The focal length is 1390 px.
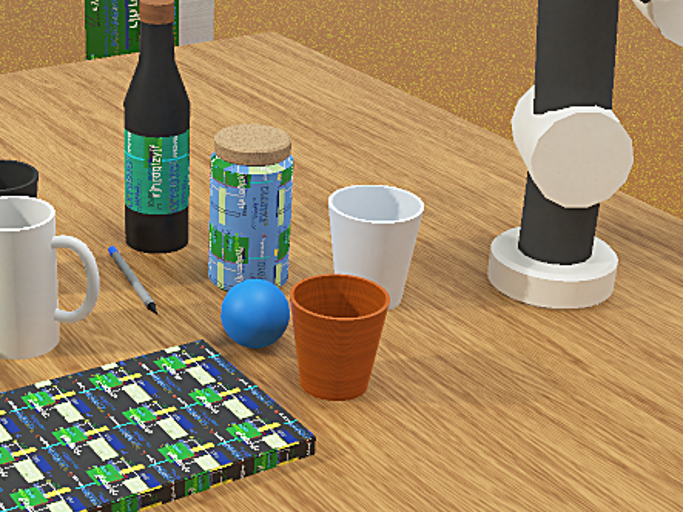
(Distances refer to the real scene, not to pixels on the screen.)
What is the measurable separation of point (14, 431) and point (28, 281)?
14.3 cm

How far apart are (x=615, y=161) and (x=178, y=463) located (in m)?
0.47

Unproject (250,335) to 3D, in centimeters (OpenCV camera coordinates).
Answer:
(-7.3, 6.4, 111.3)

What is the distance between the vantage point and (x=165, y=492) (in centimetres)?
93.5

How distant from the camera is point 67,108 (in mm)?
1631

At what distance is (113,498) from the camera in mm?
914

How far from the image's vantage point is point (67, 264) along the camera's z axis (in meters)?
1.26

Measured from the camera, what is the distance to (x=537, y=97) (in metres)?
1.20

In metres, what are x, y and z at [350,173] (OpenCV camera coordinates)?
(0.010, -0.088, 1.499)

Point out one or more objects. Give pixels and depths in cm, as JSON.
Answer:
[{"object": "book", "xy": [108, 443], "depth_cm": 97.3}, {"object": "jar", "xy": [250, 205], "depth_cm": 118.1}, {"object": "pen", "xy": [133, 279], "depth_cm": 122.3}, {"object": "ball", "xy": [255, 313], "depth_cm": 110.7}]

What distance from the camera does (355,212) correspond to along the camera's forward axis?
1237 millimetres

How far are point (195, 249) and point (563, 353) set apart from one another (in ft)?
1.19

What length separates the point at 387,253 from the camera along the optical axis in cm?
118.1

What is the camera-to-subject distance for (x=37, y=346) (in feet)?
3.62
